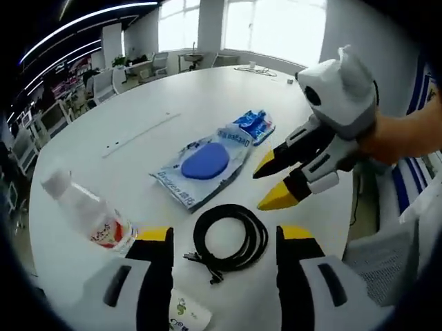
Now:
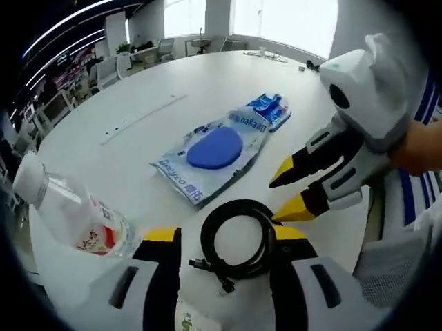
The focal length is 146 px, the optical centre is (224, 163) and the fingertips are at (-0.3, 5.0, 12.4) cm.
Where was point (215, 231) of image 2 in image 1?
[205, 230]
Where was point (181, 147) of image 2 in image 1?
[176, 161]
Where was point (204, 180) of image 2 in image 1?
[195, 188]
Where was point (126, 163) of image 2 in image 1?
[127, 174]
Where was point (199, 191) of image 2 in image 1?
[192, 197]
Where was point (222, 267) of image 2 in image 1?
[211, 260]
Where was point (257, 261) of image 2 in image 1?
[243, 254]
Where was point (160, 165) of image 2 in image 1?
[159, 176]
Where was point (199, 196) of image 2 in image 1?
[191, 202]
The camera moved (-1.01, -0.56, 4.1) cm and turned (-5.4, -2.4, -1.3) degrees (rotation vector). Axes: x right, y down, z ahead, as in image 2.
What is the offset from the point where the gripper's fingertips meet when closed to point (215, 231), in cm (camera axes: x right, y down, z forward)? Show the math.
Match in image 1: (205, 230)
Lens distortion: too large to triangulate
Depth by eye ≈ 17.1 cm
Right of the camera ≈ -1.2 cm
Down from the camera ≈ 8.6 cm
From the fingertips = (right, down, depth) - fingertips = (-1.2, 8.6, 17.1) - (-0.3, 5.0, 12.4) = (-0.9, 3.6, 4.7) cm
Is that point where the fingertips would close? no
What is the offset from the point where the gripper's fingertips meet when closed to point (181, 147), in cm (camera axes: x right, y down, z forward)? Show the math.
Match in image 1: (176, 161)
Lens distortion: small
Corrected for the turn = (176, 161) rotated by (5.4, 2.4, 1.3) degrees = (183, 146)
Disparity in x = 183 - 181 = 2 px, too small to triangulate
Depth by eye ≈ 25.1 cm
Right of the camera ≈ -7.8 cm
Down from the camera ≈ -3.0 cm
From the fingertips = (right, down, depth) - fingertips = (-7.8, -3.0, 25.1) - (-0.3, 5.0, 12.4) = (-7.5, -8.0, 12.7) cm
Is that point where the fingertips would close? no
